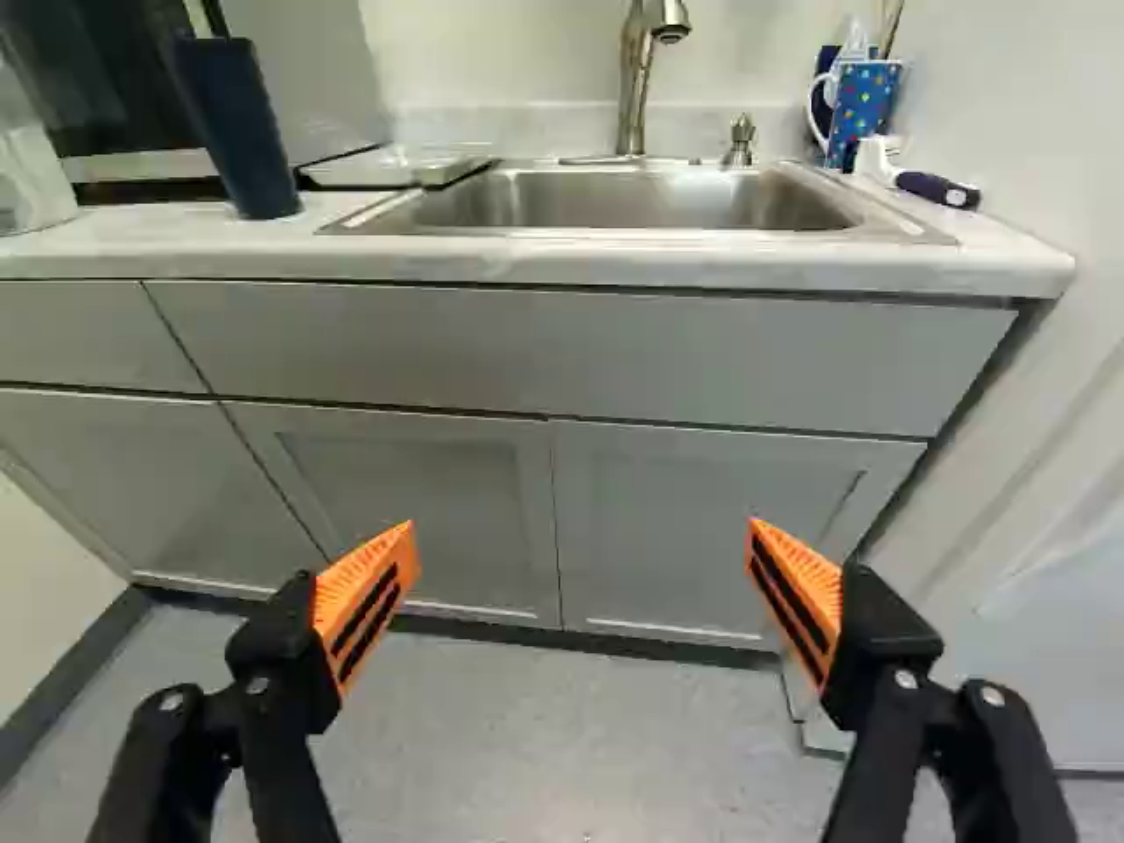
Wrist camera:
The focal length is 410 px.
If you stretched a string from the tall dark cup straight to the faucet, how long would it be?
53.2 centimeters
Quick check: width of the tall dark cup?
7.6 centimeters
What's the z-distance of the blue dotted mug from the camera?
58.3 centimeters
